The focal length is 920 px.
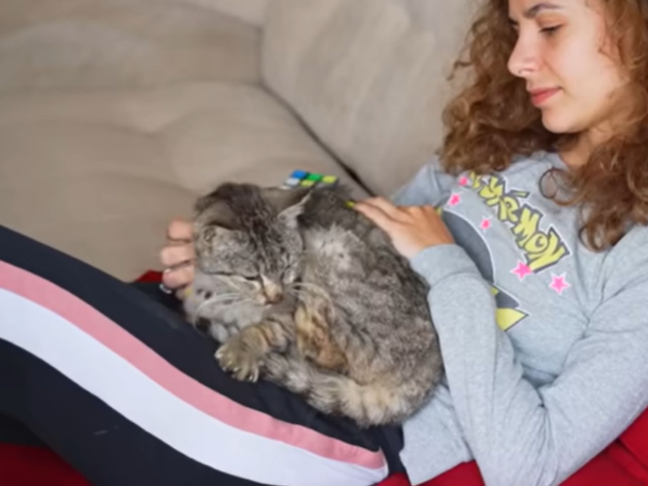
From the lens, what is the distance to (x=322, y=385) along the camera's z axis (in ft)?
3.89

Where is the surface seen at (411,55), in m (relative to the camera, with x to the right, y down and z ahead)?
(0.17, -0.36, 1.77)

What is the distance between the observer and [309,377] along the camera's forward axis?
1.19 meters

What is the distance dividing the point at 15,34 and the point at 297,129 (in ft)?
2.76

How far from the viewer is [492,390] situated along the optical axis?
1105 mm

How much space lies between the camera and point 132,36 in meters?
2.43

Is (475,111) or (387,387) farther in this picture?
(475,111)

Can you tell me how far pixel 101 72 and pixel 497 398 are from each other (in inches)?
64.6

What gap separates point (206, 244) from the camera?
52.8 inches

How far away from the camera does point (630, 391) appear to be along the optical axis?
1066mm

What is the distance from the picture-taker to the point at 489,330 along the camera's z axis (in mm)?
1139

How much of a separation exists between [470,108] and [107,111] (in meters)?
1.07

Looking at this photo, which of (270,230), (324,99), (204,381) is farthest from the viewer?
(324,99)

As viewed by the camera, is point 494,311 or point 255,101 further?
point 255,101

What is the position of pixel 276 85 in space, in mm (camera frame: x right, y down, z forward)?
(-120, -399, 2321)

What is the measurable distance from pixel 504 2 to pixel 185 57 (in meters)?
1.18

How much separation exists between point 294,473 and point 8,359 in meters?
0.37

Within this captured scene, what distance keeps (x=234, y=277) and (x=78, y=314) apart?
1.04 ft

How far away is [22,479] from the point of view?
118 cm

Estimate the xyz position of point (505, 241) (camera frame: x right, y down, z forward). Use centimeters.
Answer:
(25, 0, 128)

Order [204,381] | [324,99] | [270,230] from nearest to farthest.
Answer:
[204,381], [270,230], [324,99]

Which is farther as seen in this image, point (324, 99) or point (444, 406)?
point (324, 99)

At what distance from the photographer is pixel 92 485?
1169mm
